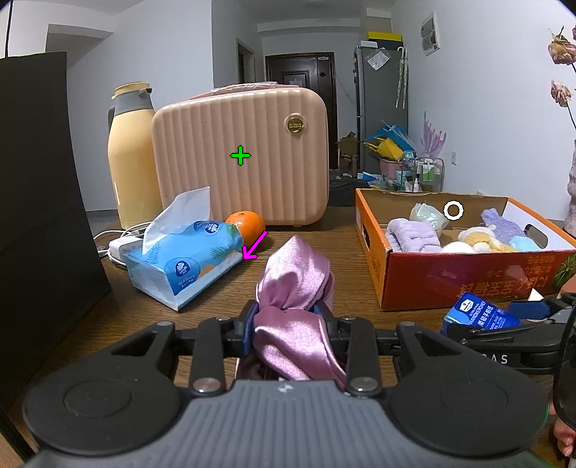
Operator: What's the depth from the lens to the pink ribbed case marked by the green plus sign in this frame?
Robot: 41 centimeters.
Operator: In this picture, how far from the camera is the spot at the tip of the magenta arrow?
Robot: 38 centimeters.
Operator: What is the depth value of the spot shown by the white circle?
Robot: 42 centimeters.
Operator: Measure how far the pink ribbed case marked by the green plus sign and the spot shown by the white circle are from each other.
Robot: 38 centimeters.
